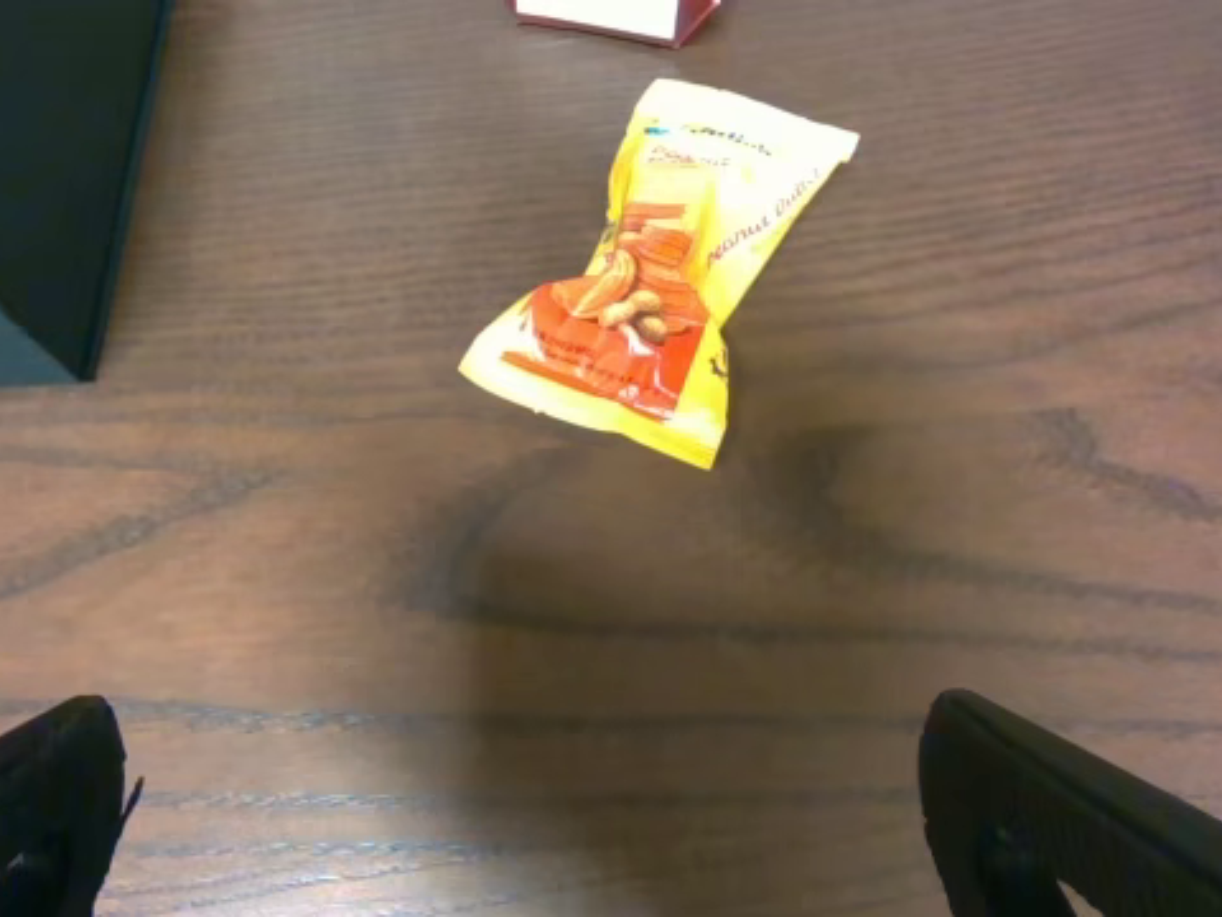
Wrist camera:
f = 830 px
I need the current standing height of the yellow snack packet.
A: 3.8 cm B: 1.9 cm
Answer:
A
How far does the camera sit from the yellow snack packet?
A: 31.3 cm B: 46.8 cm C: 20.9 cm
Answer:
C
